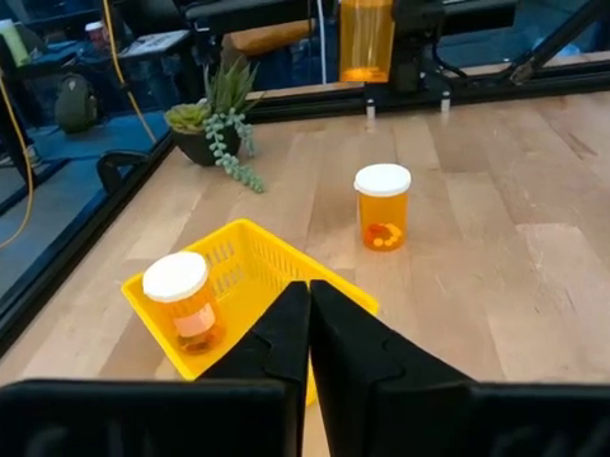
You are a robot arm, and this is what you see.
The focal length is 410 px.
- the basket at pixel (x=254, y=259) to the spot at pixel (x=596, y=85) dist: 56 cm.
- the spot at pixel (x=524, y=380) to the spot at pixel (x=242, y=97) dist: 44 cm.
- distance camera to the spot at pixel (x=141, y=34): 205 cm.
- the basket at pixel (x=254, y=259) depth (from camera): 34 cm.
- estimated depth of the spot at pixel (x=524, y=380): 26 cm.
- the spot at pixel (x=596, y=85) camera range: 60 cm.
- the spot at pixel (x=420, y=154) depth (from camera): 52 cm.
